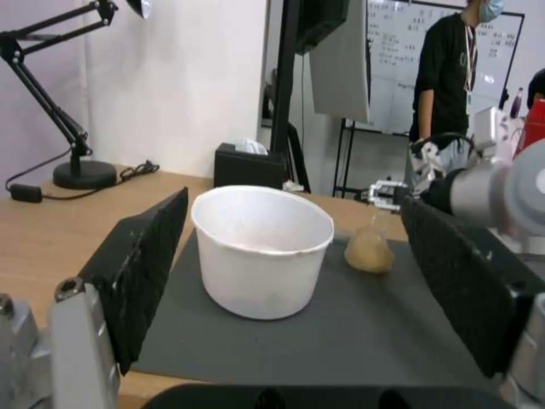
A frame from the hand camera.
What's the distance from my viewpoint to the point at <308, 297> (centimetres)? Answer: 42 cm
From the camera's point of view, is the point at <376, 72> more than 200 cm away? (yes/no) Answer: Yes
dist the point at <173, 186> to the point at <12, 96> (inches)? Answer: 21 in
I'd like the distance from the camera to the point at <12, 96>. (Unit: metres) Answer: 0.83 m
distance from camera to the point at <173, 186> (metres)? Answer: 0.80 m
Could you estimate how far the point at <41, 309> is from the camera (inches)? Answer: 14 in
